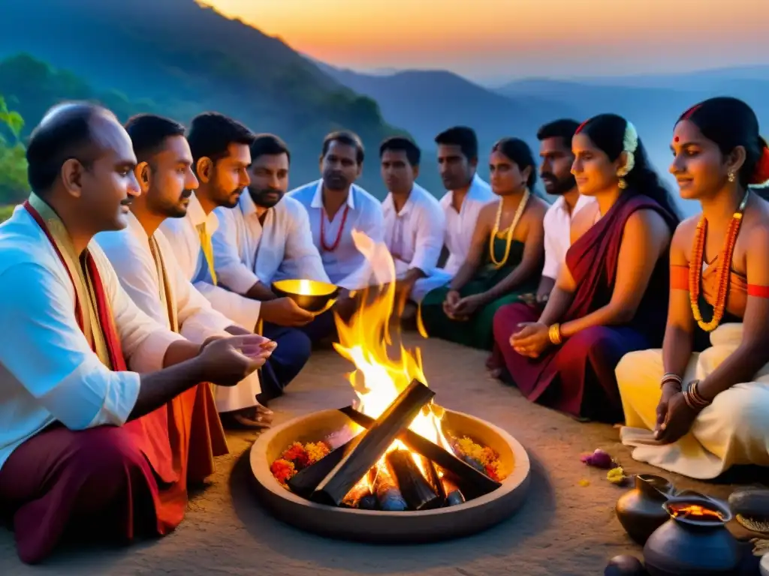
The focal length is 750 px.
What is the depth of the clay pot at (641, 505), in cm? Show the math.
Edges: (665, 478), (627, 533)
Real size ≈ 28.3 cm
Size in the image = sqrt((665 - 627)^2 + (533 - 478)^2) = 67 px
Distance from the camera = focal length * real size / size in the image = 750 * 28.3 / 67 = 316.8 cm
